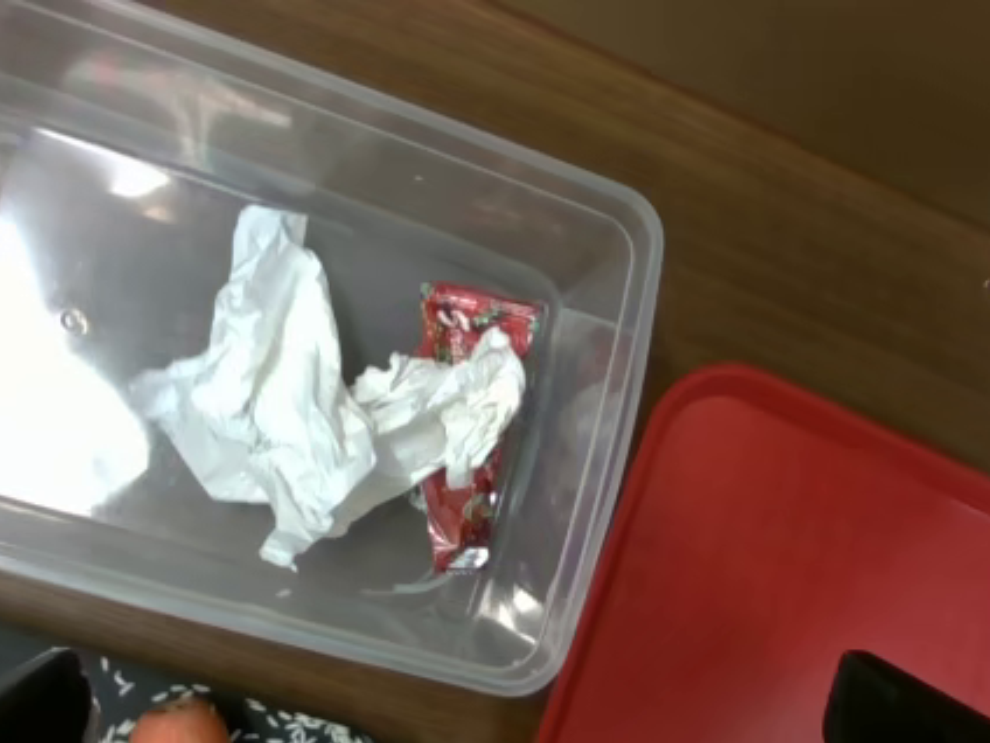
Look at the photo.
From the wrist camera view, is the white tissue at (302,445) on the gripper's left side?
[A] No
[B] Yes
[B]
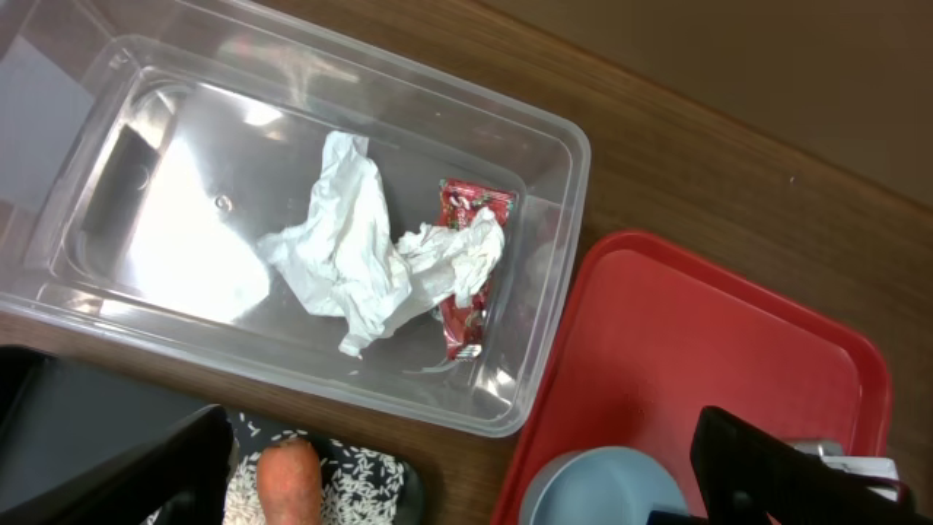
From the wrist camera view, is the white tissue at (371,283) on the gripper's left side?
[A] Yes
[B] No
[A]
